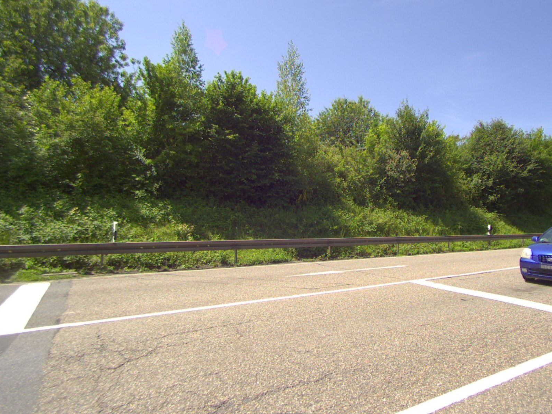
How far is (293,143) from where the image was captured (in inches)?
613

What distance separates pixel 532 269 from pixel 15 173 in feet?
54.0

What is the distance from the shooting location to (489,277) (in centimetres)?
849

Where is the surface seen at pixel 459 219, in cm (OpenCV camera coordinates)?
(1174, 74, 2118)

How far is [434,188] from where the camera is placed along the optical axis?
22062 millimetres

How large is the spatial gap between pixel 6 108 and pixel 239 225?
9610mm

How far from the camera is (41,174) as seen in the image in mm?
12550

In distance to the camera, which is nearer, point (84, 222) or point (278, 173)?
point (84, 222)

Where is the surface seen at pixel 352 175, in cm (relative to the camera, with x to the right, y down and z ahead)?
(471, -186, 2077)

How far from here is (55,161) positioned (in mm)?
12724

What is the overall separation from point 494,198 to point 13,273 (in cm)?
2926

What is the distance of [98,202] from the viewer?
41.7ft

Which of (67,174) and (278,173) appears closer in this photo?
(67,174)

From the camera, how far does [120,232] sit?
11.7 m

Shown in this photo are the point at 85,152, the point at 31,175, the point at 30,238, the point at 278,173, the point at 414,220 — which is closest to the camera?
the point at 30,238

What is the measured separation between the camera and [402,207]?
2137 cm

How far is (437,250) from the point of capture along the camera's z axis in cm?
1649

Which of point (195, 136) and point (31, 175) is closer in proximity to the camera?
point (31, 175)

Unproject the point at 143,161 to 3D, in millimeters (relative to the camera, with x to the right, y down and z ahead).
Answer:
(-5393, -1781, 14134)

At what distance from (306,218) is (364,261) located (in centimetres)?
442

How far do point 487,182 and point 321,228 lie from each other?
17.6 meters

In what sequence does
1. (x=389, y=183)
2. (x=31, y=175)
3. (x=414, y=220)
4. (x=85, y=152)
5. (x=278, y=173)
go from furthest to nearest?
1. (x=389, y=183)
2. (x=414, y=220)
3. (x=278, y=173)
4. (x=85, y=152)
5. (x=31, y=175)

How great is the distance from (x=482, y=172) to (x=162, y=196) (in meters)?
24.3
